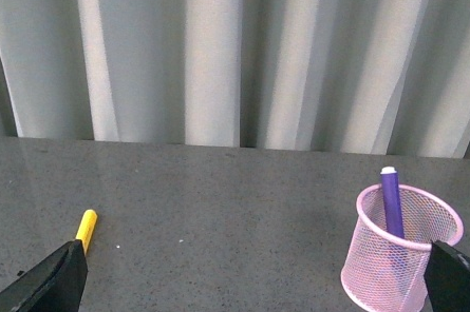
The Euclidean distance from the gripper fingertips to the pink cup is 292 millimeters.
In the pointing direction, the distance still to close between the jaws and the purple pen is 250 millimeters.
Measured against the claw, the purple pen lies right.
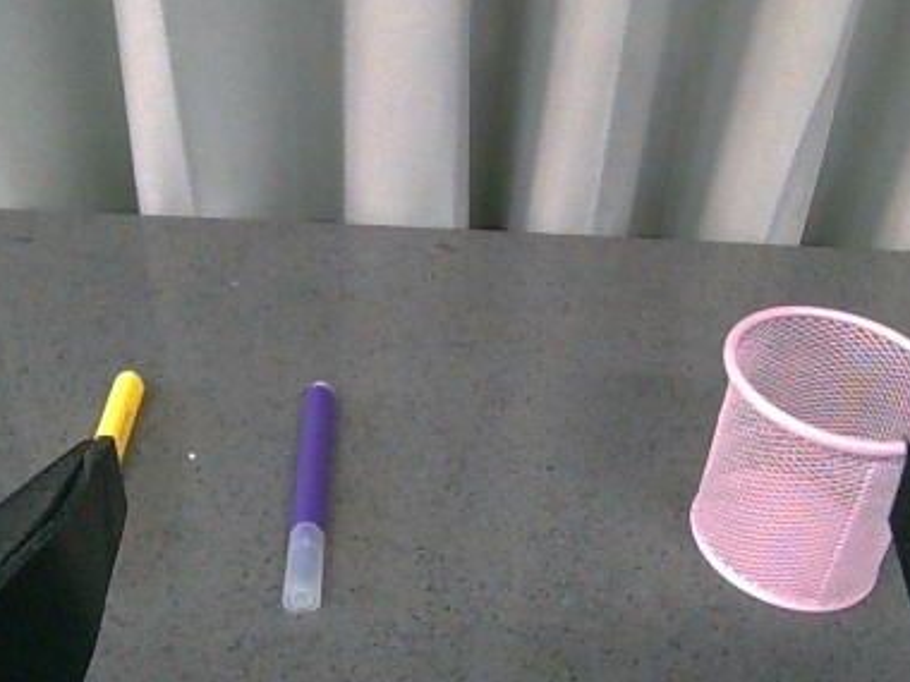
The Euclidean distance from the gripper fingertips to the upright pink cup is 287 millimeters.
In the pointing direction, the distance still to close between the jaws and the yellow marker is 298 millimeters.
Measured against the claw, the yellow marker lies left.
